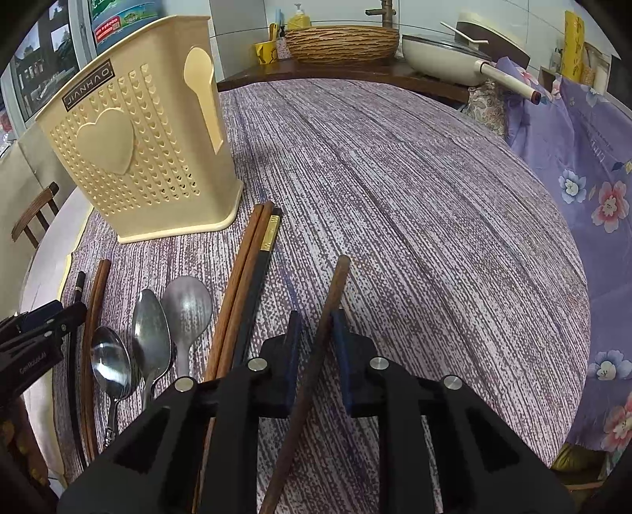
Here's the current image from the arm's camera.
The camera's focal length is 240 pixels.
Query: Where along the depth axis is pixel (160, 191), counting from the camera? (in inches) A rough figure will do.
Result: 6
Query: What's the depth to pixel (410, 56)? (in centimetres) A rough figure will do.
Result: 47
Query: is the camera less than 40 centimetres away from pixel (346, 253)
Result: yes
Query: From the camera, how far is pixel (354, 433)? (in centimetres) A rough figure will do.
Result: 9
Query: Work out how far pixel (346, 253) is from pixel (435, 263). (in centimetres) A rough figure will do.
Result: 6
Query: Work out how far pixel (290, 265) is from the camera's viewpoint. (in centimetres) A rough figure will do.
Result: 15
